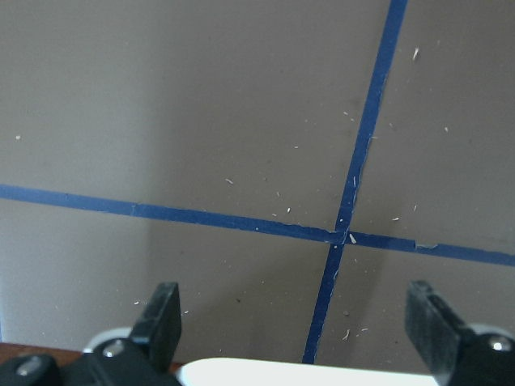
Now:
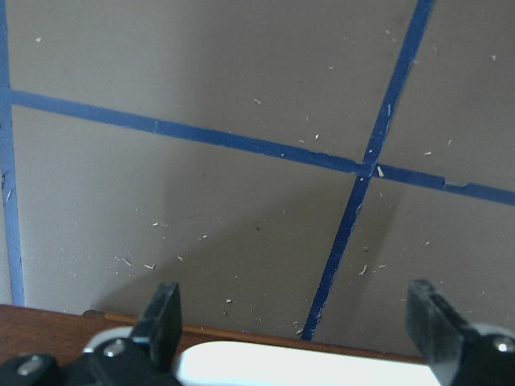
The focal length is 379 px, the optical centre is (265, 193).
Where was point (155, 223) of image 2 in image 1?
[136, 302]
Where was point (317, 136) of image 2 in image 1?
[288, 209]
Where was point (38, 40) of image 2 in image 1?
[17, 137]
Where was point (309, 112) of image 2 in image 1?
[279, 188]
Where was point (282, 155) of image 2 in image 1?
[256, 229]
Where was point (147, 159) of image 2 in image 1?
[126, 240]
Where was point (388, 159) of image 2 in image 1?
[358, 227]
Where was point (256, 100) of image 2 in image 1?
[228, 180]
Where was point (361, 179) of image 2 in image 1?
[335, 246]
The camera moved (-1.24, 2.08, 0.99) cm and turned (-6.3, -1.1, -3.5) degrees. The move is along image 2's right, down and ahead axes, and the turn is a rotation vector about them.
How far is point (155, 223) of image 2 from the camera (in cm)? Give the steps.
In image 1: (136, 302)
Lens distortion: small
Without the rotation = (136, 302) rotated by (6.3, 1.1, 3.5) degrees = (142, 250)
Parallax in y = 250 - 223 = 27 px
Pixels from centre = 250 - 193 = 57 px
Depth = (focal length × move down - pixels from centre × move ahead) / parallax = (379 × 2.08 - 57 × 0.99) / 27 = (788.32 - 56.43) / 27 = 731.89 / 27 = 27.1 cm
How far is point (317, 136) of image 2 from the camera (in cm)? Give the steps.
In image 1: (288, 209)
Lens distortion: small
Without the rotation = (288, 209) rotated by (6.3, 1.1, 3.5) degrees = (296, 169)
Parallax in y = 169 - 136 = 33 px
Pixels from centre = 169 - 193 = -24 px
Depth = (focal length × move down - pixels from centre × move ahead) / parallax = (379 × 2.08 - (-24) × 0.99) / 33 = (788.32 - (-23.76)) / 33 = 812.08 / 33 = 24.6 cm
